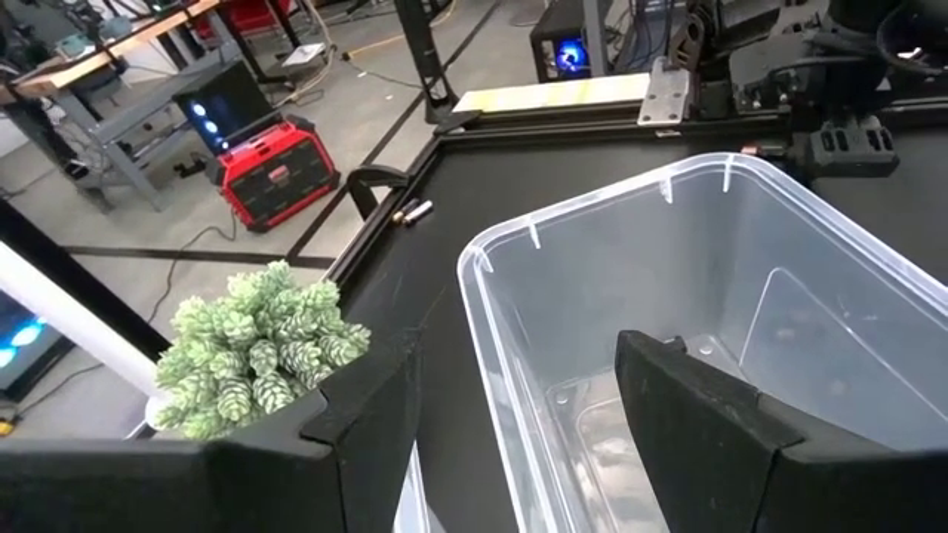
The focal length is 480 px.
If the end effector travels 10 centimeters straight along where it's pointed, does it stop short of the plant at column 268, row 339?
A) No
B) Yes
B) Yes
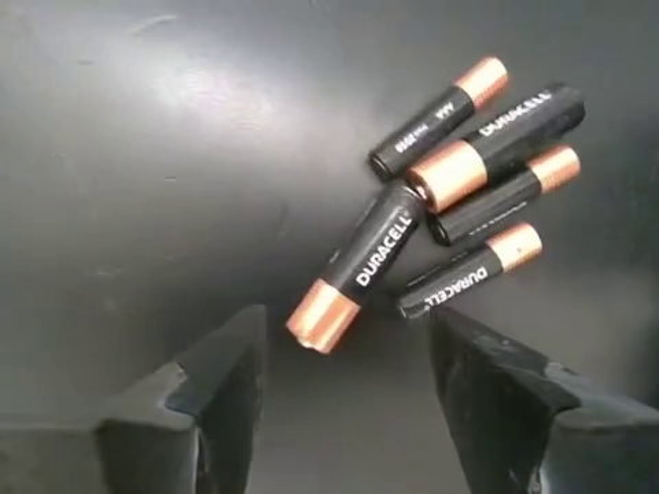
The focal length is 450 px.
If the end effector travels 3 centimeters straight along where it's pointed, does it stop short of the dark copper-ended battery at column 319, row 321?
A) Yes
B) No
B) No
